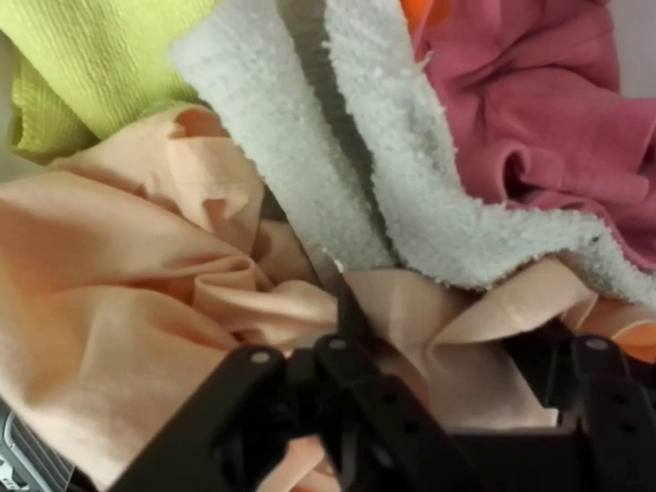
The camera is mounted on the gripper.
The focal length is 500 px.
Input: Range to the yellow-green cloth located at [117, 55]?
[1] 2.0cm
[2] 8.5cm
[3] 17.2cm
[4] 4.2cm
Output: 3
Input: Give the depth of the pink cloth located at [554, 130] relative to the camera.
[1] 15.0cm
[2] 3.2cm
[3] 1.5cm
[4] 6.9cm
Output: 1
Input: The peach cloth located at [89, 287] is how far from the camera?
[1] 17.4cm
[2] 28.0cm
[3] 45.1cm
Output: 1
